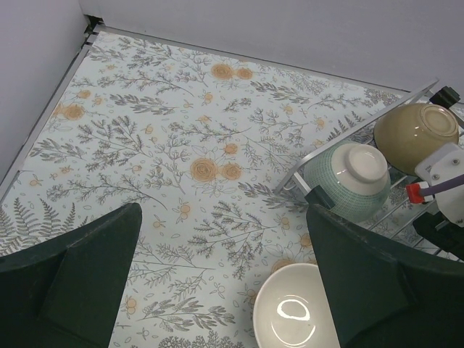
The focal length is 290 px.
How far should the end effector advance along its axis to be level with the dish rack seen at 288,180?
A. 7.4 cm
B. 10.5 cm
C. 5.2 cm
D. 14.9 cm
D.
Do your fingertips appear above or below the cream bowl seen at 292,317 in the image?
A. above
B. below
A.
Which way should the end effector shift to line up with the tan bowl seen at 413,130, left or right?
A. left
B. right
B.
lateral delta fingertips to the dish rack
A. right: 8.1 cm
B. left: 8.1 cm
A.
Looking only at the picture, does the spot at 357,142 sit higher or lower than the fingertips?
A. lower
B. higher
B.
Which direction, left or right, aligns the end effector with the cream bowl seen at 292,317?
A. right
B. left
A.
